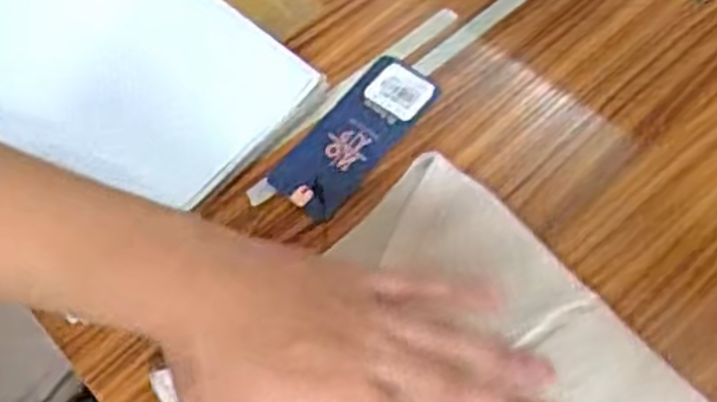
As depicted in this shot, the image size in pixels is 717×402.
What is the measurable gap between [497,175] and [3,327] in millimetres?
453

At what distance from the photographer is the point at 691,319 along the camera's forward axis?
50.7cm

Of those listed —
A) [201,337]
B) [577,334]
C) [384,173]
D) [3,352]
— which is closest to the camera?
[201,337]

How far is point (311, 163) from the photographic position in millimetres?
546

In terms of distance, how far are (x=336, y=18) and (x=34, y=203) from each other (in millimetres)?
278

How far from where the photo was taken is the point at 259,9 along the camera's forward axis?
595mm

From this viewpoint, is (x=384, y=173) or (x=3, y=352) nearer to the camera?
(x=384, y=173)

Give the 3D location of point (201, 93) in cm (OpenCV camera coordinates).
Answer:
(-9.7, -6.6, 55.3)

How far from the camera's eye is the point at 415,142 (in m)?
0.556

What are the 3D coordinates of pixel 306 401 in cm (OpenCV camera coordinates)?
(-2.3, 9.0, 40.2)

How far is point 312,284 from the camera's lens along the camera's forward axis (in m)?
0.420

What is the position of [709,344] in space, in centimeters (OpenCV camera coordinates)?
(19.0, 7.8, 50.0)

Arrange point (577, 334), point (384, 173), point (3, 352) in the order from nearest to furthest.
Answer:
point (577, 334) < point (384, 173) < point (3, 352)

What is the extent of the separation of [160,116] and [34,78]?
3.79 inches

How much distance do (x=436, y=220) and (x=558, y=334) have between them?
0.299 feet

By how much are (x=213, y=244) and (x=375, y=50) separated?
8.79 inches

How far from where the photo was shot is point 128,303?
0.397m

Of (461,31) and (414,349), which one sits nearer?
(414,349)

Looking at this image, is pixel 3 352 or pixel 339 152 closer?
pixel 339 152

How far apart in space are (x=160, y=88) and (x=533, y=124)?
0.758ft

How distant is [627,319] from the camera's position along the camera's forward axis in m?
0.506

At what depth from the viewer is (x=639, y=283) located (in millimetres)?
516

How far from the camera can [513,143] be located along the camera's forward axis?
21.80 inches
